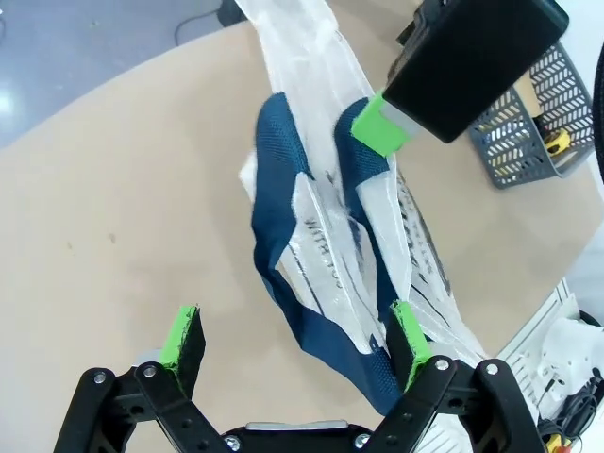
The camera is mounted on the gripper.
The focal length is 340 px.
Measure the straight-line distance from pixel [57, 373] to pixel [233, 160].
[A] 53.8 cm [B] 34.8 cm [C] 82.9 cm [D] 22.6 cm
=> B
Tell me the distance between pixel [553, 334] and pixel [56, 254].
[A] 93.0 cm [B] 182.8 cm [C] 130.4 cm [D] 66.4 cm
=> A
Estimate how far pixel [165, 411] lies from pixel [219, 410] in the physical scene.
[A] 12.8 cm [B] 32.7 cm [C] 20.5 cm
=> B
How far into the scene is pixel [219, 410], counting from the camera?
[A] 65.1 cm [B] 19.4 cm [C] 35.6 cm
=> C
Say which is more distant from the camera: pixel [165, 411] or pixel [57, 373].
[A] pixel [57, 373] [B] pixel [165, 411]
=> A
